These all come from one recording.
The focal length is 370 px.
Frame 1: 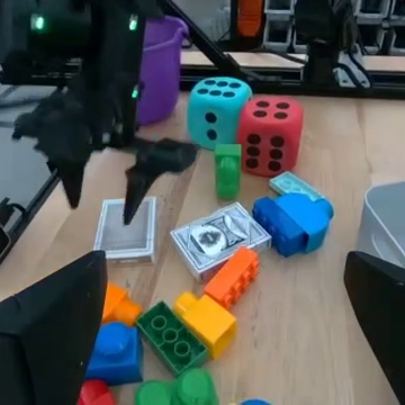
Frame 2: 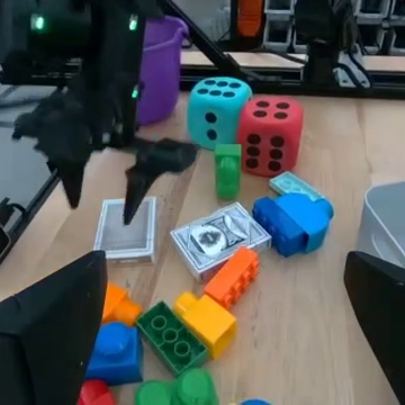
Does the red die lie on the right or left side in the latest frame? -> right
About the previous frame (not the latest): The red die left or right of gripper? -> right
